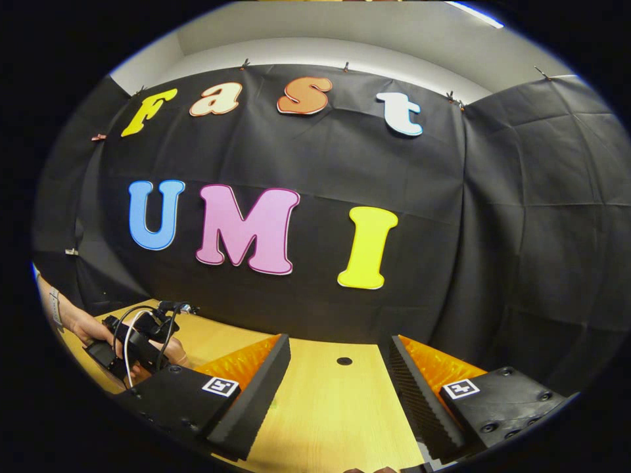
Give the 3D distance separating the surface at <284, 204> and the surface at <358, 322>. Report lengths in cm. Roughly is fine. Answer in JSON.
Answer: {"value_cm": 54}
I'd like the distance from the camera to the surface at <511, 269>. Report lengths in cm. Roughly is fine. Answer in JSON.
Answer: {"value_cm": 46}
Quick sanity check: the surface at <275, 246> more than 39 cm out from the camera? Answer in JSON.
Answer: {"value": true}
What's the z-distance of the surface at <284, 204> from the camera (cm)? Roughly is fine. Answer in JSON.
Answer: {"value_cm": 68}
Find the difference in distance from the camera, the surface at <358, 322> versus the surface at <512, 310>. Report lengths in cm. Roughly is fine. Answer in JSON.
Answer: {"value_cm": 30}
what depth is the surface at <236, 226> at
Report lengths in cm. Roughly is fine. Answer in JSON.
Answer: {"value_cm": 69}
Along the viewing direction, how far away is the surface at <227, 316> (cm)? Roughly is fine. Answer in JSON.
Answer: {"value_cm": 75}
